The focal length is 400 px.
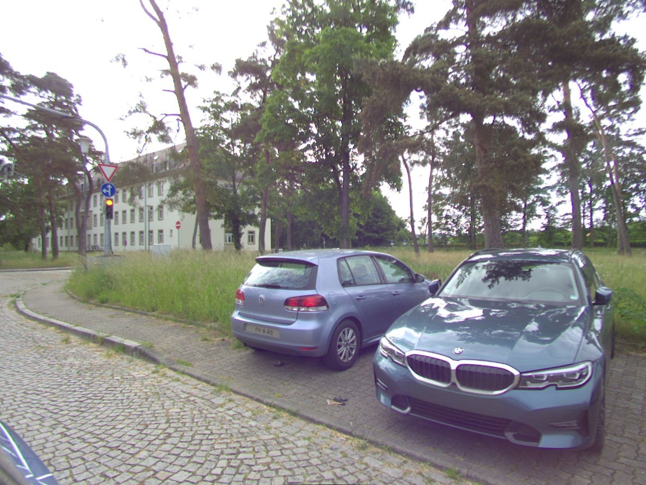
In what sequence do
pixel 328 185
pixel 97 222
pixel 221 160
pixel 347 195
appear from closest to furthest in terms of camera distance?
pixel 347 195, pixel 328 185, pixel 221 160, pixel 97 222

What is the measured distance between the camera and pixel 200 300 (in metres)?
8.39

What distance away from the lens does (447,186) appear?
179 feet

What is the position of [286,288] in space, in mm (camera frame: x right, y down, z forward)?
(-432, 533, 4847)

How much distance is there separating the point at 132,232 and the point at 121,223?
13.4 feet

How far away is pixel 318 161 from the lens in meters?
24.0

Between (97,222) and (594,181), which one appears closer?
(594,181)

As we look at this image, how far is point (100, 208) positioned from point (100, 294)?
71.3 meters

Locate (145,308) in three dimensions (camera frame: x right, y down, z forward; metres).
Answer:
(-3.89, 1.41, 8.91)

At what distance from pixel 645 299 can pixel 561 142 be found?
6.00 meters

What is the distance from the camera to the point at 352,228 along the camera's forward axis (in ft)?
87.2

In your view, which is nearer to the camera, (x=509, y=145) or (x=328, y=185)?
(x=509, y=145)

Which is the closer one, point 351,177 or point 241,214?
point 351,177

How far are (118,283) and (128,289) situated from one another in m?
0.56

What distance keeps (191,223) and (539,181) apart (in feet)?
175

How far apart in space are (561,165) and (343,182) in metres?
14.5

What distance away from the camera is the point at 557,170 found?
11.2m

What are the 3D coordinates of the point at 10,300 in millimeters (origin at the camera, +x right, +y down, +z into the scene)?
(-10191, 1834, 13357)

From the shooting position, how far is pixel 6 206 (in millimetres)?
34289

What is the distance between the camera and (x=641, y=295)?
5666mm

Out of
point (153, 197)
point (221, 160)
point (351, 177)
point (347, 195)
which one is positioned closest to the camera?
point (347, 195)

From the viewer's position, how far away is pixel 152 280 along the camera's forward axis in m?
9.42

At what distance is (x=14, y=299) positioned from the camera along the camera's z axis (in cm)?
1281
